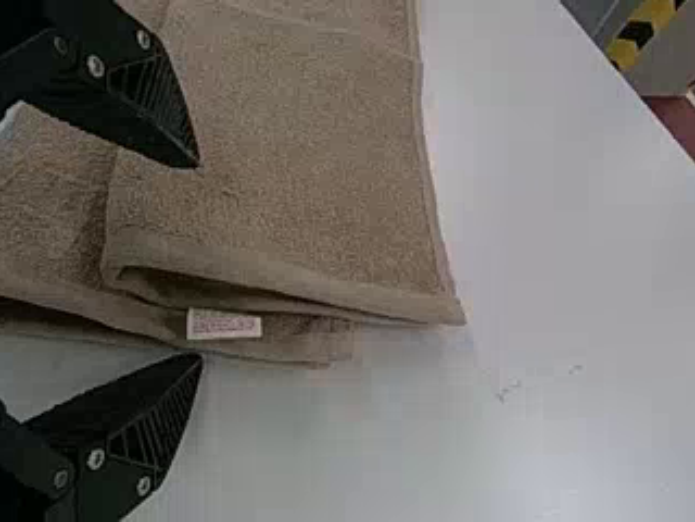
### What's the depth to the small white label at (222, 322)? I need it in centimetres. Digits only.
20.4

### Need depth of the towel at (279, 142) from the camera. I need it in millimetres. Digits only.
266

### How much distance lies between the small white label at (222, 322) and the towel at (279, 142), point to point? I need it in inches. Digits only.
4.4

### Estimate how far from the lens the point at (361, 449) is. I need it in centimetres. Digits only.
19.8

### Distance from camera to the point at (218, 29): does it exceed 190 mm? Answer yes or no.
yes

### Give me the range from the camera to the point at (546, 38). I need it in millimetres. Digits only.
457

